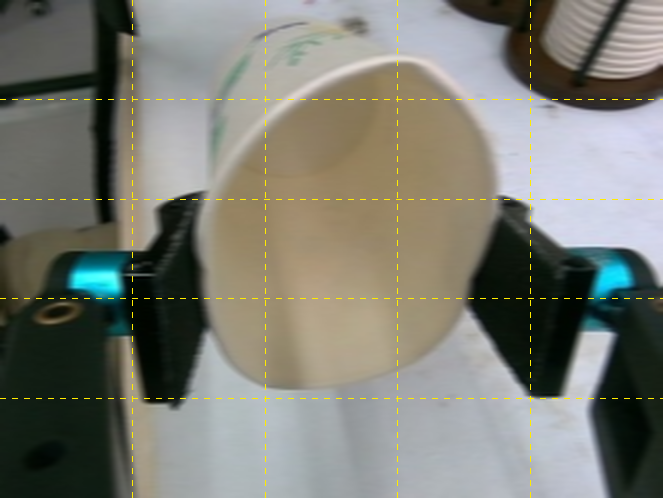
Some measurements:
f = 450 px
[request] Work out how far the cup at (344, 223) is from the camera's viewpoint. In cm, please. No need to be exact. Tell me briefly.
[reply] Approximately 13 cm.
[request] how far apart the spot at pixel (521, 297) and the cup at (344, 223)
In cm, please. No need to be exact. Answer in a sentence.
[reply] They're about 6 cm apart.
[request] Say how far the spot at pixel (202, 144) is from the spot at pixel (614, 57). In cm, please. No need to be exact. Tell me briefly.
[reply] 25 cm
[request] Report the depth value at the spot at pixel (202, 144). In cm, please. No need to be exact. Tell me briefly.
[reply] Approximately 28 cm.
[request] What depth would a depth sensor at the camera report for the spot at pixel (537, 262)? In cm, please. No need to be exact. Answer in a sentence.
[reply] The depth is 8 cm.
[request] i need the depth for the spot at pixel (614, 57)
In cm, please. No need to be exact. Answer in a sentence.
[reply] The camera is 28 cm from the spot at pixel (614, 57).
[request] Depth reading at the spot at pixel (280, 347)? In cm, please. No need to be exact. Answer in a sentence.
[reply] The depth is 10 cm.
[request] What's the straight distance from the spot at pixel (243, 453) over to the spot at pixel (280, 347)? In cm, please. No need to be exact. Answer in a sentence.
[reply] The distance is about 10 cm.
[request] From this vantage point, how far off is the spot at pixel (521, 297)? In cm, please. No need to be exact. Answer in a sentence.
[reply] It's roughly 8 cm from the lens.
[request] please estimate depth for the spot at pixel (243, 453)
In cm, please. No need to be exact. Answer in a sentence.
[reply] It's about 18 cm away.
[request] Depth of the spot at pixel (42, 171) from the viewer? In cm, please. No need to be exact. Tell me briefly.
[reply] 112 cm or so.
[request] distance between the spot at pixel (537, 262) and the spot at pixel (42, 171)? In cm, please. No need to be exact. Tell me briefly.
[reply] roughly 132 cm
